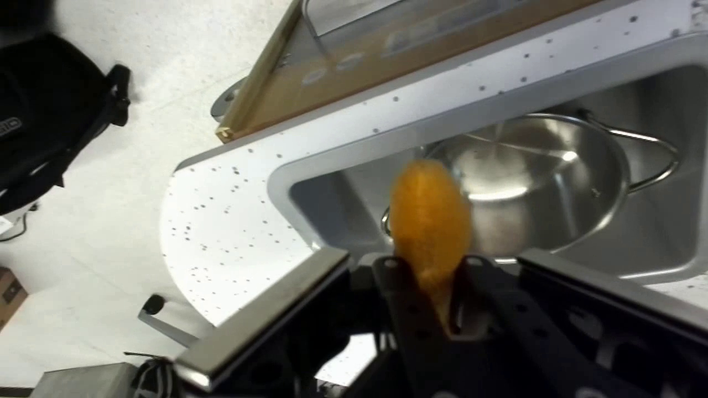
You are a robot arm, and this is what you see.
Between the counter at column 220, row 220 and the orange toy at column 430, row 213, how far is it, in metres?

Approx. 0.210 metres.

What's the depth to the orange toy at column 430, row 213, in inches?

Approx. 5.3 inches.

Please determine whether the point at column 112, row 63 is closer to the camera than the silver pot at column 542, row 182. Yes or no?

No.

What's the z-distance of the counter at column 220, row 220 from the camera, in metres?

Approx. 0.303 metres.

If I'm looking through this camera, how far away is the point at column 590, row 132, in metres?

Approx. 0.220 metres.

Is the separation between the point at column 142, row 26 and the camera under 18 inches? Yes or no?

No.

